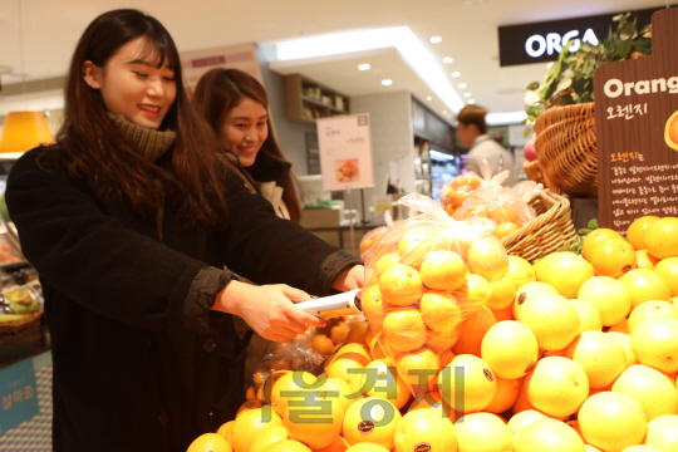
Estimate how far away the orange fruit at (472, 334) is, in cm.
81.3
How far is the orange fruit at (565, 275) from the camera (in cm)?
99.0
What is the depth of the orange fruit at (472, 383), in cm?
72.8
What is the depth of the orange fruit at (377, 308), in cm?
79.7
